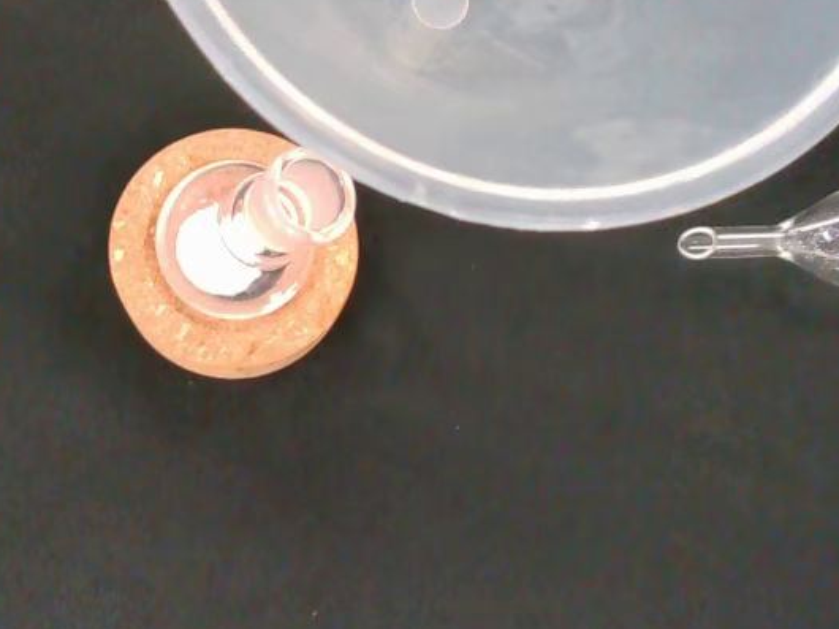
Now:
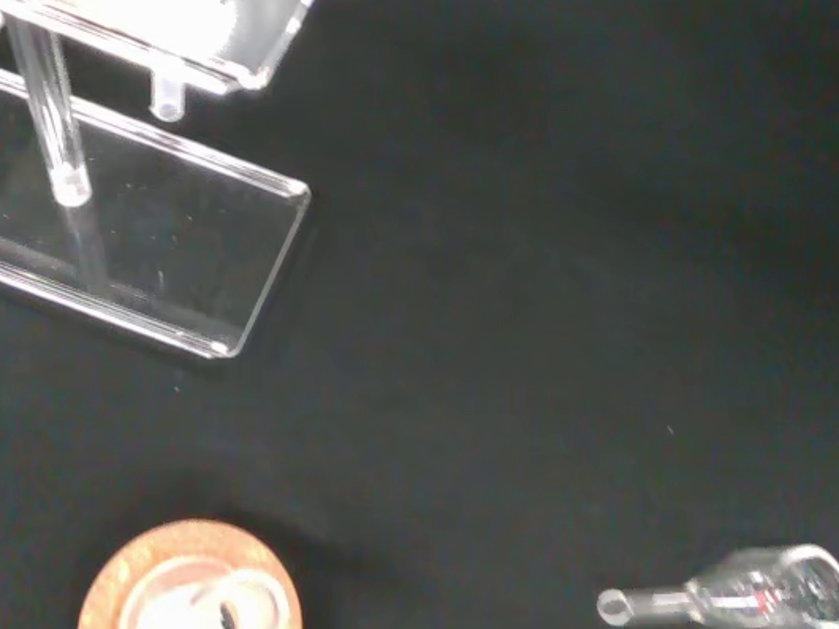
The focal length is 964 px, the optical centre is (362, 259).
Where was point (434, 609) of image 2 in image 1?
[499, 239]
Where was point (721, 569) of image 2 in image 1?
[820, 207]
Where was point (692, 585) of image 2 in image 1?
[784, 223]
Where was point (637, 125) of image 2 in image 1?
out of view
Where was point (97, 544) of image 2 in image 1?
[124, 158]
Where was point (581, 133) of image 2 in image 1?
out of view
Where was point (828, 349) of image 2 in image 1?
out of view
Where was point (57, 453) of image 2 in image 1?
[72, 59]
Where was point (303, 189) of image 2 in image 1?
out of view
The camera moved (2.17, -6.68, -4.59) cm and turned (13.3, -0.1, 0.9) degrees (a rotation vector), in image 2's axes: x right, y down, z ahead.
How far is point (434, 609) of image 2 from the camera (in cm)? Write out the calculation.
Match in image 1: (499, 239)
Lens distortion: small
With the camera's turn undone = (499, 239) rotated by (-13.3, 0.1, -0.9) degrees = (505, 464)
Disparity in y = 464 - 609 = -145 px
Pixels from centre = 464 - 259 = 205 px
Depth = (focal length * move down - pixels from centre * move ahead) / disparity = (964 * (-6.68) - 205 * (-4.59)) / (-145) = (-6439.52 - (-940.95)) / (-145) = -5498.57 / (-145) = 37.9 cm
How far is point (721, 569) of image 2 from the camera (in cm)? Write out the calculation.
Match in image 1: (820, 207)
Lens distortion: small
With the camera's turn undone = (820, 207) rotated by (-13.3, 0.1, -0.9) degrees = (829, 425)
Disparity in y = 425 - 569 = -144 px
Pixels from centre = 425 - 259 = 166 px
Depth = (focal length * move down - pixels from centre * move ahead) / disparity = (964 * (-6.68) - 166 * (-4.59)) / (-144) = (-6439.52 - (-761.94)) / (-144) = -5677.58 / (-144) = 39.4 cm
